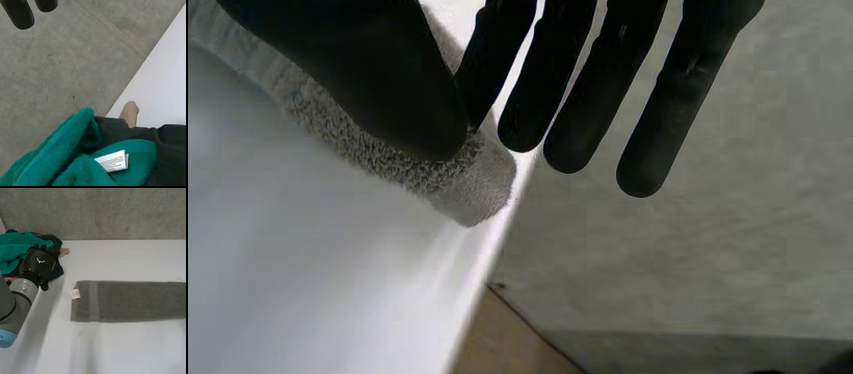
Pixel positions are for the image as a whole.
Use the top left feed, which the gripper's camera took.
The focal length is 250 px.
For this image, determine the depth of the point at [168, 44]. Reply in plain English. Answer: Somewhere near 24.2 in.
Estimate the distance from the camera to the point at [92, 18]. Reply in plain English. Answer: 25.7 in.
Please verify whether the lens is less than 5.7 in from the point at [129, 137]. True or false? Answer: false
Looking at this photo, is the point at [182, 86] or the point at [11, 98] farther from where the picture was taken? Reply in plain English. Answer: The point at [11, 98] is farther.
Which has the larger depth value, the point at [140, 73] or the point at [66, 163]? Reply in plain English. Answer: The point at [140, 73] is farther.
